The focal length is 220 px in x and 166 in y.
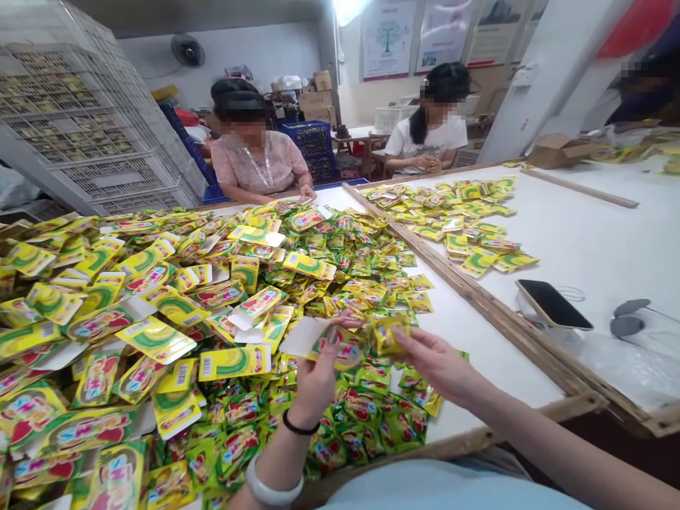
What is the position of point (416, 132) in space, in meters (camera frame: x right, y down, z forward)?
(0.409, -0.877, 1.216)

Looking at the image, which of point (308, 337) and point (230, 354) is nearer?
point (308, 337)

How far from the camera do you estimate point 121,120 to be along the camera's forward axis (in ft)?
4.091

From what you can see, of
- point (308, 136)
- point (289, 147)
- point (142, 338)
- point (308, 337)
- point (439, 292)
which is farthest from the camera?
point (308, 136)

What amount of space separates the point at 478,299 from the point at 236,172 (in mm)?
1126

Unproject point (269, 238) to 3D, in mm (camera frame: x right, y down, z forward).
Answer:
(-174, -54, 536)

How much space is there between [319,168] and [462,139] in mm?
2001

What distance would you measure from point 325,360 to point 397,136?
1461 mm

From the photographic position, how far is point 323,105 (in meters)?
3.579

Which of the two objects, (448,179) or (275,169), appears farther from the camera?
(448,179)

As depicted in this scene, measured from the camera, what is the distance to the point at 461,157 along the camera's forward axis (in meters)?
3.171

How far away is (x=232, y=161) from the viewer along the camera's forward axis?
38.93 inches

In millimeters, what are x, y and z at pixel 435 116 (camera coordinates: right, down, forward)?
(460, -896, 1101)

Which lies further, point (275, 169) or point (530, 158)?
point (530, 158)

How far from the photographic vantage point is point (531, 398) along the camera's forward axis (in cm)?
39.5

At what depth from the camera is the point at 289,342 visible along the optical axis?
0.826 feet

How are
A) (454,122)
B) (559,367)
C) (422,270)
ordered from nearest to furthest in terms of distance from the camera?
(559,367) < (422,270) < (454,122)

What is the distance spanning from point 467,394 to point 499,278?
47.7cm

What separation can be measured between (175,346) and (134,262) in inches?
10.03

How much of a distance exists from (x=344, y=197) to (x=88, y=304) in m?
0.977

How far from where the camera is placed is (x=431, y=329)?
489 mm

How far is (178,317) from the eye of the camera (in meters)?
0.398

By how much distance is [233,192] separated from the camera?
0.980 metres
